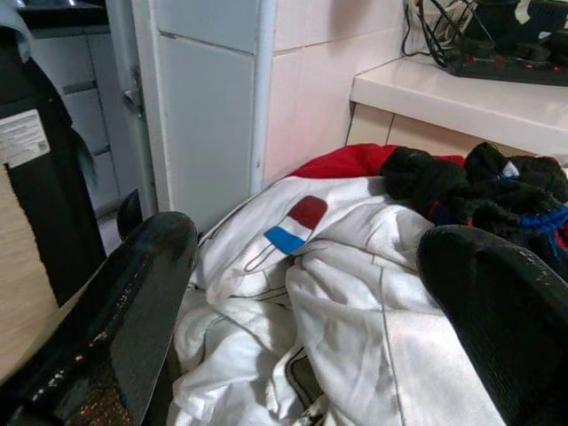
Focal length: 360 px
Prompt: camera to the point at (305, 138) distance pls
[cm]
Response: 44.4 cm

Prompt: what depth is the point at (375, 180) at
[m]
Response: 0.297 m

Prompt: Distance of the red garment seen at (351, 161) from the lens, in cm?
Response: 37.5 cm

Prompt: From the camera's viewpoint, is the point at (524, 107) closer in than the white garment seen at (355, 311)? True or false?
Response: False

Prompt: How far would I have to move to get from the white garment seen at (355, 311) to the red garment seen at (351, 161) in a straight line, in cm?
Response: 20.6 cm

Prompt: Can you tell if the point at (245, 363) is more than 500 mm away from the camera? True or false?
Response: False

